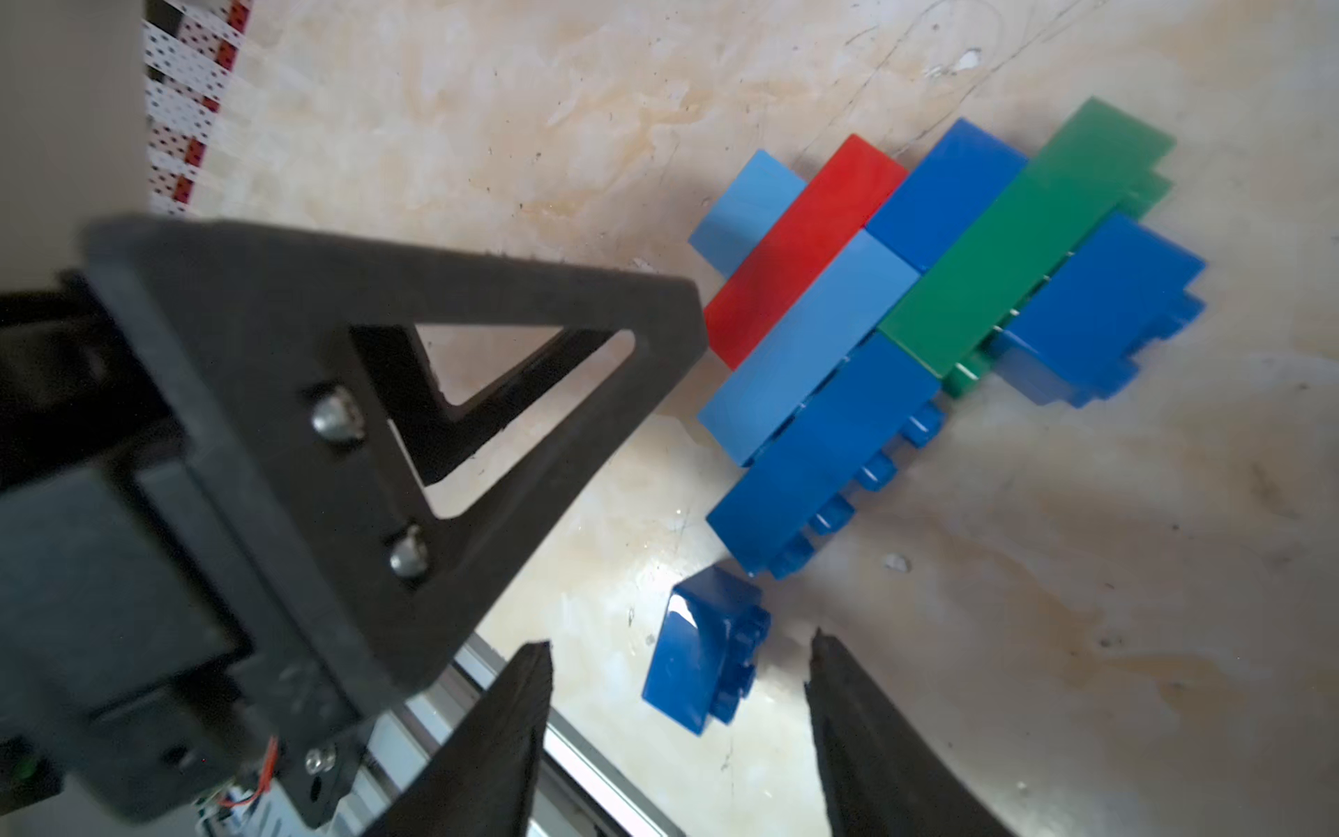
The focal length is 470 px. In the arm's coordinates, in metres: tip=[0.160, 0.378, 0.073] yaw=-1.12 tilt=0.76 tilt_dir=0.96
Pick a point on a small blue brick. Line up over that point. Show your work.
Small blue brick: pixel (713, 629)
Going straight down, the gripper lands at: (722, 644)
Error right in the picture ≈ -0.002 m
Error up in the picture ≈ 0.003 m
Picture right, in the arm's axes = (cos(yaw), sin(yaw)) = (cos(-1.12), sin(-1.12)) = (0.436, -0.900)
Picture up, in the arm's axes = (-sin(yaw), cos(yaw)) = (0.900, 0.436)
Move = error right × picture right + error up × picture up = -0.002 × (0.436, -0.900) + 0.003 × (0.900, 0.436) = (0.002, 0.003) m
Goal = tip + move = (0.160, 0.378) + (0.002, 0.003) = (0.162, 0.381) m
Length of the move = √(0.002² + 0.003²) = 0.004 m
Already lined up (within 0.02 m)? 0.004 < 0.02, so yes
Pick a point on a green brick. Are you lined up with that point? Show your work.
Green brick: pixel (1104, 149)
Going straight down, the gripper lands at: (722, 644)
Error right in the picture ≈ 0.089 m
Error up in the picture ≈ 0.103 m
Picture right, in the arm's axes = (cos(yaw), sin(yaw)) = (cos(-1.12), sin(-1.12)) = (0.436, -0.900)
Picture up, in the arm's axes = (-sin(yaw), cos(yaw)) = (0.900, 0.436)
Move = error right × picture right + error up × picture up = 0.089 × (0.436, -0.900) + 0.103 × (0.900, 0.436) = (0.132, -0.035) m
Goal = tip + move = (0.160, 0.378) + (0.132, -0.035) = (0.292, 0.343) m
Length of the move = √(0.132² + (-0.035)²) = 0.137 m
Lined up (within 0.02 m)? 0.137 ≥ 0.02, so no
